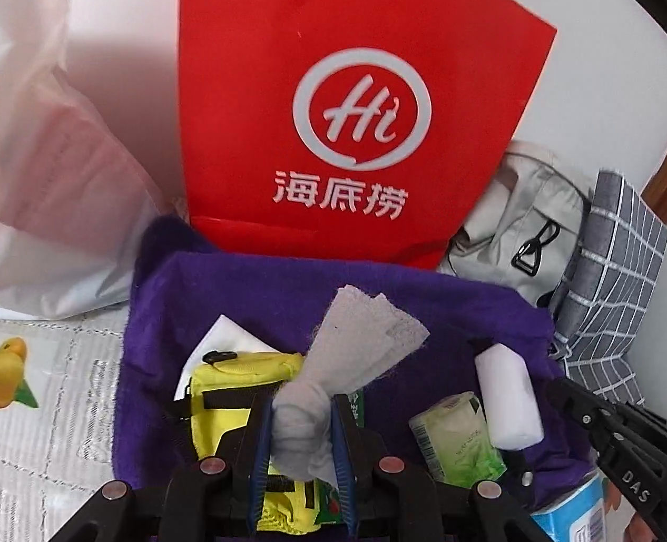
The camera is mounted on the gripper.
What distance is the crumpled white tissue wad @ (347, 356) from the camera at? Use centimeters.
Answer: Somewhere near 13.0 centimeters.
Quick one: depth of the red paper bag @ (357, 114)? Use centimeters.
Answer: 18.3 centimeters or so.
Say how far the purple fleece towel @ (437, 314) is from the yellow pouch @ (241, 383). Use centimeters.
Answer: About 19.6 centimeters.
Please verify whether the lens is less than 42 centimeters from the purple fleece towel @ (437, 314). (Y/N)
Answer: Y
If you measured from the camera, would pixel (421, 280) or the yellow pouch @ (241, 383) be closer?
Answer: It looks like the yellow pouch @ (241, 383) is nearer.
